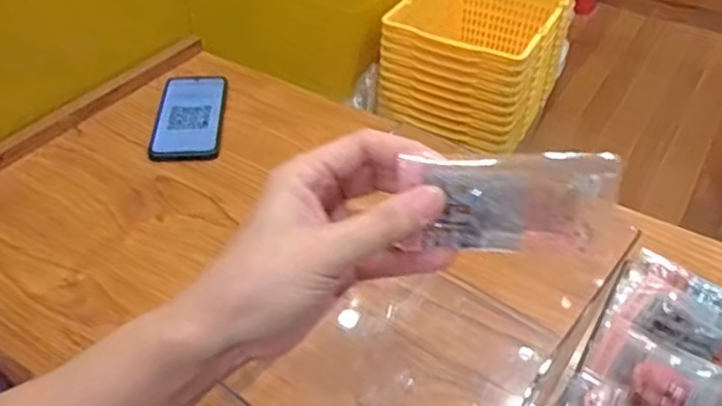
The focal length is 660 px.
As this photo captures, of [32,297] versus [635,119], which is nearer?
[32,297]

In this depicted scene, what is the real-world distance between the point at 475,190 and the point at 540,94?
128.4cm

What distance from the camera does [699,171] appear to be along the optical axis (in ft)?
6.401

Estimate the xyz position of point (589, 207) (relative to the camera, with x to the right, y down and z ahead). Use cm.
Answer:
(9.6, 0.2, 28.0)

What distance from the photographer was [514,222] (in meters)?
0.288

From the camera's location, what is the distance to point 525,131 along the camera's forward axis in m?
1.535

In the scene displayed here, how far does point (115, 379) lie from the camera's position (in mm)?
286

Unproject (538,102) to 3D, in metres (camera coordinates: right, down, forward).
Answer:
(0.408, -0.230, 1.524)

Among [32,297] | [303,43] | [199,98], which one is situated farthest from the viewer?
[303,43]

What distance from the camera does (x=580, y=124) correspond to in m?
2.173

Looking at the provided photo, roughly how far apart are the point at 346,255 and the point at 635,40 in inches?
101.38

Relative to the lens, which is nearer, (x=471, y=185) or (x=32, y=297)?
(x=471, y=185)

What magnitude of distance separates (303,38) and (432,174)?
55.78 inches

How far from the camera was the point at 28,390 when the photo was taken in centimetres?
31.2

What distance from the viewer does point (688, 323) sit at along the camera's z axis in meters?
0.378

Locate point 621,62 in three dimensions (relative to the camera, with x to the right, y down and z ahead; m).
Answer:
(0.962, -0.519, 2.449)

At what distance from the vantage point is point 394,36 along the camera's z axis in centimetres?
137.5

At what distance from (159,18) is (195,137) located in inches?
11.33

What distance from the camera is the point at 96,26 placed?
3.014ft

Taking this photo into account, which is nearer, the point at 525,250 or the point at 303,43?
the point at 525,250

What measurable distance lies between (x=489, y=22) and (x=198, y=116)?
1.062 m

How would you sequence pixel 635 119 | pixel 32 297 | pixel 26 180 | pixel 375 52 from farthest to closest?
pixel 635 119 → pixel 375 52 → pixel 26 180 → pixel 32 297

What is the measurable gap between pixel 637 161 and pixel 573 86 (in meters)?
0.447
